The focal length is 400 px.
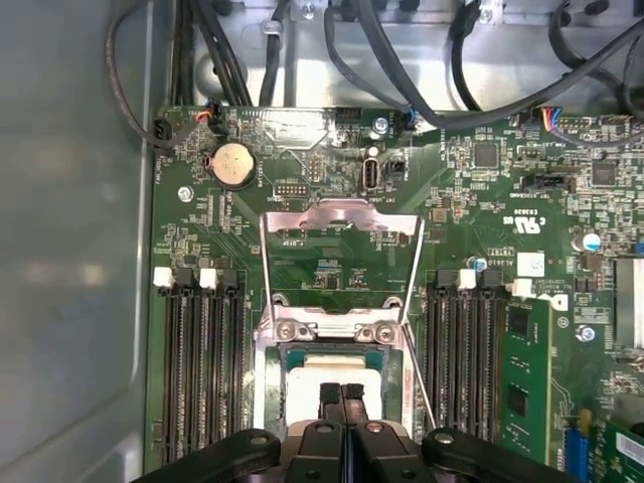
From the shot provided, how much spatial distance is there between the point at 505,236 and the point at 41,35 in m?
0.20

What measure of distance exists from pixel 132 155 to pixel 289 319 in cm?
10.3

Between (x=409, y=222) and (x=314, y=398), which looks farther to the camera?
(x=314, y=398)

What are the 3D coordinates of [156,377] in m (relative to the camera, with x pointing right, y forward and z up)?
(-0.078, 0.190, -0.063)

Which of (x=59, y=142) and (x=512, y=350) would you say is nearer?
(x=59, y=142)

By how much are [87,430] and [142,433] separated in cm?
4.7

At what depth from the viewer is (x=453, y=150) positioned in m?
0.20

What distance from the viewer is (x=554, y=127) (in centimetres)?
19.4

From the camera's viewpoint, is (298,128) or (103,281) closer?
(103,281)

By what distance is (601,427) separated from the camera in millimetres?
170

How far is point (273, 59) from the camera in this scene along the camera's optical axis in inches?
8.32

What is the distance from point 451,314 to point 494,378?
36 mm

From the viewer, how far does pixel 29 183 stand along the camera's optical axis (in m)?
0.12

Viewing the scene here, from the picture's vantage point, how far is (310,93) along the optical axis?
0.691 feet

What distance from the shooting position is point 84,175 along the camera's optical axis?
14.3 cm

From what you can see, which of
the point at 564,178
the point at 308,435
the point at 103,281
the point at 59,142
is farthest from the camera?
the point at 564,178

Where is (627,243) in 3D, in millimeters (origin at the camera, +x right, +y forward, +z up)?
(150, 192, 1)

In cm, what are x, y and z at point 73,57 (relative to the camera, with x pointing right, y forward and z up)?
(-8.4, 13.5, 6.4)

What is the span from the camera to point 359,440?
10.7 cm

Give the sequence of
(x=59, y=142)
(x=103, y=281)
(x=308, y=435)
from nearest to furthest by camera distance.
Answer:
(x=308, y=435)
(x=59, y=142)
(x=103, y=281)

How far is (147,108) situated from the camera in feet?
0.62

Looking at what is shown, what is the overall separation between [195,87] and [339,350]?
0.513 feet

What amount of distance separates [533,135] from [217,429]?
8.22 inches
